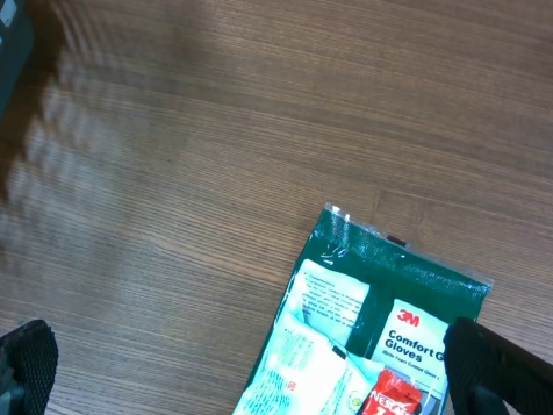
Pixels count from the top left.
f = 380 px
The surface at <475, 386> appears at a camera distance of 8.2 cm.
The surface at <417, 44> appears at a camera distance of 35.8 cm.
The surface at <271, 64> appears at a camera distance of 33.9 cm.
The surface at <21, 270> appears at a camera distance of 27.4 cm.
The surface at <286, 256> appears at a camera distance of 29.6 cm.
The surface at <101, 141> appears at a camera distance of 30.6 cm.
